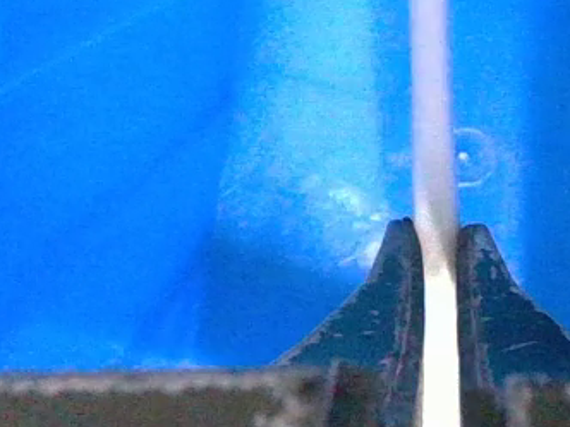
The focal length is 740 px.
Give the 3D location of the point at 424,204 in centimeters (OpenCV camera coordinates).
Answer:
(2.5, -0.1, 13.2)

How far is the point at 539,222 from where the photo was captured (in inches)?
7.82

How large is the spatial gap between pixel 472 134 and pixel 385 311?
0.110m

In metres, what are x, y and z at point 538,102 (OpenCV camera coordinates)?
(0.066, -0.029, 0.184)

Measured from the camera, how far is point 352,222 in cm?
21.5

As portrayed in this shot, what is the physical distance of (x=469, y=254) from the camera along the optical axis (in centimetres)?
11.7

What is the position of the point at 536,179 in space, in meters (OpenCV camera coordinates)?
(0.068, -0.009, 0.193)

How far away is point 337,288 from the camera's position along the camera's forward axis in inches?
8.93

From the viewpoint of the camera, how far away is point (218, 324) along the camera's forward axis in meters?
0.242

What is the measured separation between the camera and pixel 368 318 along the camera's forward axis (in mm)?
93

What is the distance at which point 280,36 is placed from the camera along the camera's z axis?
0.194m

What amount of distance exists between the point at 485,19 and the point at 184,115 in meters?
0.077

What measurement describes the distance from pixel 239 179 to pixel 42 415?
181 millimetres

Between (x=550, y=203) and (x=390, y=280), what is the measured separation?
0.346 feet

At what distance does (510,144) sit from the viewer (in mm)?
191

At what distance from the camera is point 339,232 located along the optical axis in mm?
217

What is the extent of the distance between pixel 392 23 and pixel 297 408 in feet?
0.534

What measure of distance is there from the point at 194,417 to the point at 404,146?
171 millimetres
